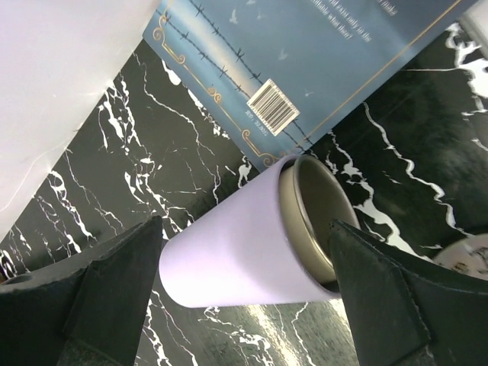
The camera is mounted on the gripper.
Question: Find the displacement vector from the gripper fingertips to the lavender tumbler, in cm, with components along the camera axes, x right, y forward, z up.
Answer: 0.7, 0.6, -1.4

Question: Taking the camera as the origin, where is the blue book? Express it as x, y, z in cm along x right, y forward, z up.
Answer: 2.0, 19.0, 7.5

